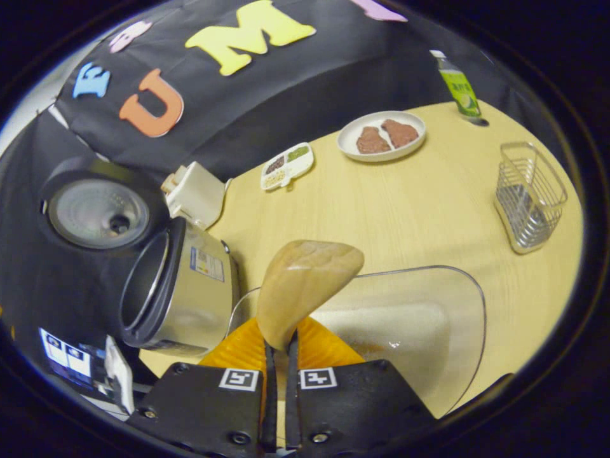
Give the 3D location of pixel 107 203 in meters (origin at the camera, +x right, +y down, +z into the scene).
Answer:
(-0.298, -0.049, 0.196)

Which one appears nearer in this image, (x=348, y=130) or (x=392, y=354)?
(x=392, y=354)

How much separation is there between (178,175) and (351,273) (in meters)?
0.612

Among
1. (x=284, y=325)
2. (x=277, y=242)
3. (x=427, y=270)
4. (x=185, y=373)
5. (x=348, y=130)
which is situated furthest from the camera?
(x=348, y=130)

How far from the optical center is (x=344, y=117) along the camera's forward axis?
0.534 meters

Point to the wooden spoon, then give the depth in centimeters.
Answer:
(309, 279), 7.9 centimeters

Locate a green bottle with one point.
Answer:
[459, 86]

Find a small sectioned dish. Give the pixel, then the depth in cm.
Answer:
(286,166), 51.5 cm

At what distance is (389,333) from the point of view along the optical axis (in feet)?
0.665

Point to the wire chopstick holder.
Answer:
(527, 193)

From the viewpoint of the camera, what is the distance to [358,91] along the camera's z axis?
0.453 meters

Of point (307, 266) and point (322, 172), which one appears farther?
point (322, 172)

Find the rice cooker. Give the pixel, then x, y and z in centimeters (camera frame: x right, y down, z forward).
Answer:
[181,286], at (-14.1, 7.6, 19.5)

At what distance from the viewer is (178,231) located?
242 millimetres

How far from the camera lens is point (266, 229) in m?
0.423

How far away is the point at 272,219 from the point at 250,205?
0.386 feet

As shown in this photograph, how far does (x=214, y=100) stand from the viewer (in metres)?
0.489

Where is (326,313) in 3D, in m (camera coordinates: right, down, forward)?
(0.032, 0.127, 0.250)

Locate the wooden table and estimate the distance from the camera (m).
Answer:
(410, 203), 0.280 m

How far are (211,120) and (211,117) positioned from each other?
14mm

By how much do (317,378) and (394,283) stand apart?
0.646ft

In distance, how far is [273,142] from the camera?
62.5 centimetres

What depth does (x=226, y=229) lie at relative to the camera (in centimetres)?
51.3
